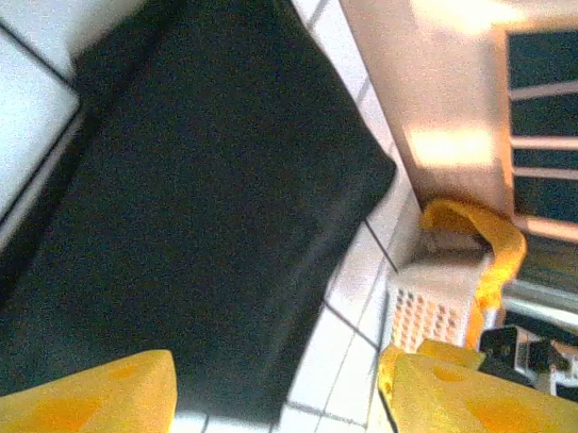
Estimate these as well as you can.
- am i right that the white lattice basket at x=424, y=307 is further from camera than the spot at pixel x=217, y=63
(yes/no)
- yes
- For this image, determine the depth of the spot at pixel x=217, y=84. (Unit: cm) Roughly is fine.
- About 22 cm.
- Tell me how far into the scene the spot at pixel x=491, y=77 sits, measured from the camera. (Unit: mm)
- I'd say 372 mm.
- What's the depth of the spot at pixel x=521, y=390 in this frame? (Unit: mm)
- The depth is 73 mm.
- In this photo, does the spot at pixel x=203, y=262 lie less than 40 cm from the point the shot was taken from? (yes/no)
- yes
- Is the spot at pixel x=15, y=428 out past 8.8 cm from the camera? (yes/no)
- no
